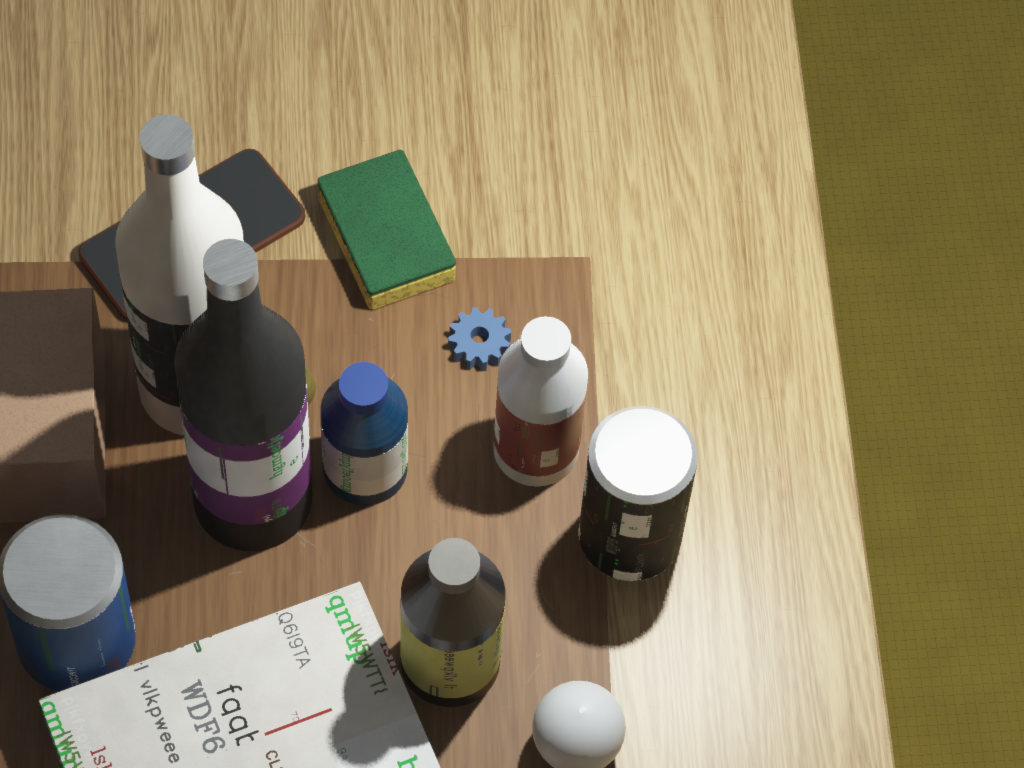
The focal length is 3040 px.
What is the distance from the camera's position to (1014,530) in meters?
2.787

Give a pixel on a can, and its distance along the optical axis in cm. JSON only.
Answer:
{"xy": [67, 601], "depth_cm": 178.4}

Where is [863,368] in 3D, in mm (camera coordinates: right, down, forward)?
(331, -15, 2860)

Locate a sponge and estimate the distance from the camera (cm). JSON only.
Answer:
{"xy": [386, 229], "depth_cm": 200.6}

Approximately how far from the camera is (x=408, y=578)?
1798 millimetres

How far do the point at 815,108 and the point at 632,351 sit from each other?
3.431 feet

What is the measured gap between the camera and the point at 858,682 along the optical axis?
1898 mm

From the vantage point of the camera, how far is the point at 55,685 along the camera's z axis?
1862 mm

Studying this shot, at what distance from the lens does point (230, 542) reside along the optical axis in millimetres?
1917

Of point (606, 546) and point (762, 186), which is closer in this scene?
point (606, 546)

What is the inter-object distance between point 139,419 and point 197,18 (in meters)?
0.315

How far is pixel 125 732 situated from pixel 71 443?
0.180 metres

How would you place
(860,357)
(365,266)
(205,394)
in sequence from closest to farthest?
(205,394) → (365,266) → (860,357)

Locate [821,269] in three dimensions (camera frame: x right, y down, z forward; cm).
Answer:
(20.7, -7.7, 203.5)

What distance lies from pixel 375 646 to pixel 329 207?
1.048 feet

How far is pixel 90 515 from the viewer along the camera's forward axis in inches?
75.80

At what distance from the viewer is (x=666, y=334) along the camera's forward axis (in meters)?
2.008

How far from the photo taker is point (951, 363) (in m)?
2.866

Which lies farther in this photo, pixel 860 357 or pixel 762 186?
pixel 860 357
